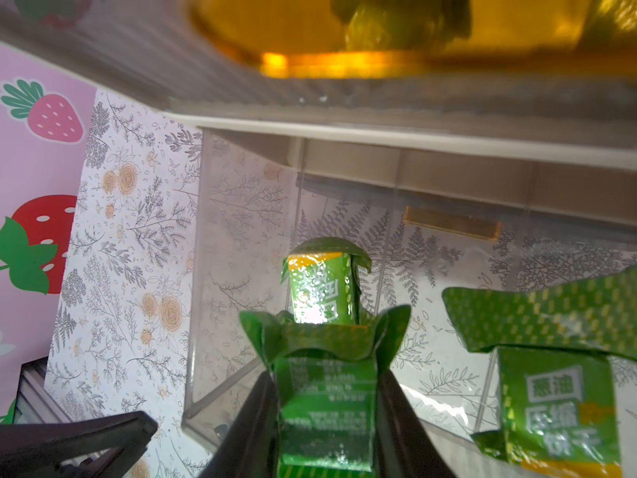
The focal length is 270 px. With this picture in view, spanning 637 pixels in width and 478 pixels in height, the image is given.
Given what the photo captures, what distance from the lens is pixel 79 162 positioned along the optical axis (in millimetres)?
459

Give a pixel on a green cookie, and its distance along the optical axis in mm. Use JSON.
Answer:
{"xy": [326, 410], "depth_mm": 82}

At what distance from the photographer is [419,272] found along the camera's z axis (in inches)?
8.36

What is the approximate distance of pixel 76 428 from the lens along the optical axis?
14.3cm

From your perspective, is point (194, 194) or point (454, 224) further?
point (194, 194)

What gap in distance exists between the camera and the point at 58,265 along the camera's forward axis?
47.9 centimetres

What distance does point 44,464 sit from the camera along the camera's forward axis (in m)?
0.14

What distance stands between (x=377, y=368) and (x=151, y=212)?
0.35 meters

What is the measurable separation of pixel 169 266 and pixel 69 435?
0.692ft

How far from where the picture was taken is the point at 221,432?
173 mm

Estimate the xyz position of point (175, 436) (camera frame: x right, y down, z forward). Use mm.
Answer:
(-172, 222, 329)

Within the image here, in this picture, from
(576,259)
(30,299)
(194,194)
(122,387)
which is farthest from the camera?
(30,299)

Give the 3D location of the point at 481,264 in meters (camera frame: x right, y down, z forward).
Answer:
(0.119, 0.017, 0.194)

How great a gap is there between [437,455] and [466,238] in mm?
166

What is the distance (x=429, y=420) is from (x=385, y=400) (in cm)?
17.2

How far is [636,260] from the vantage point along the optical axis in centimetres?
16.0

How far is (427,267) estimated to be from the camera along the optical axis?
0.688 ft

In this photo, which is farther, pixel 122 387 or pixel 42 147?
pixel 42 147
